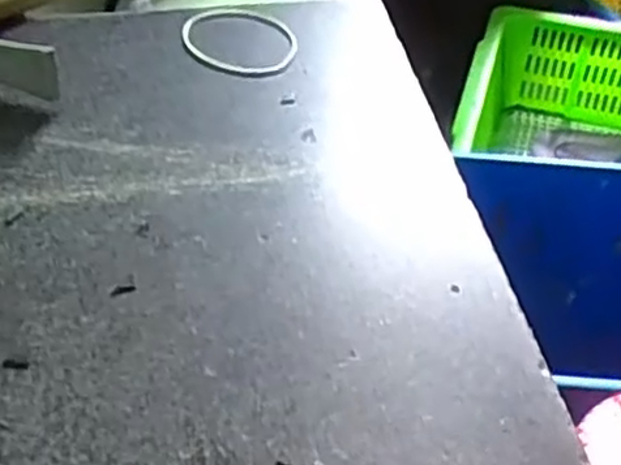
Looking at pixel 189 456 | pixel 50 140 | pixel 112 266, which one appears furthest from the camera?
pixel 50 140

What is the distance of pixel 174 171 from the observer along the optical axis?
1.075 ft

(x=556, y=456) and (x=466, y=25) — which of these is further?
(x=466, y=25)

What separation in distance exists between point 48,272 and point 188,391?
0.071 m

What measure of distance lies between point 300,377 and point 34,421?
0.081 metres

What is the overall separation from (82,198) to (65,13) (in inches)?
4.95

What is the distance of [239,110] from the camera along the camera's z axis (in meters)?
0.354

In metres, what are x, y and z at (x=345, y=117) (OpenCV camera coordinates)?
(0.015, -0.049, 0.356)

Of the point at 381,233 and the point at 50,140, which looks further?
the point at 50,140

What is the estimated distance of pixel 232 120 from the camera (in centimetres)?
34.9

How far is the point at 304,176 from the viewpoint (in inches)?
12.92

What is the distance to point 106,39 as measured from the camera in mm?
387

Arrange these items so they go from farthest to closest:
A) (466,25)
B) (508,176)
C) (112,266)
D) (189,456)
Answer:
(466,25), (508,176), (112,266), (189,456)

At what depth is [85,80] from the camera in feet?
1.193

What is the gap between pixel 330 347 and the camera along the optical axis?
0.887 feet

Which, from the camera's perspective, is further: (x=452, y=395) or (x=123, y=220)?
(x=123, y=220)

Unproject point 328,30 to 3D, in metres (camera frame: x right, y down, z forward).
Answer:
(0.009, -0.096, 0.402)

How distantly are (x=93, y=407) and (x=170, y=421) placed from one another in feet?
0.079

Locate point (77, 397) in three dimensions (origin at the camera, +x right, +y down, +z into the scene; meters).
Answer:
(-0.071, 0.051, 0.255)

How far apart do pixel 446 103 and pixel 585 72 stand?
396 millimetres

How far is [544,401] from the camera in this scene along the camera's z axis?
0.845 feet

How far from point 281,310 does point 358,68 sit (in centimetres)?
14.5

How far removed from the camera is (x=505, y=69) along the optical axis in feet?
3.693
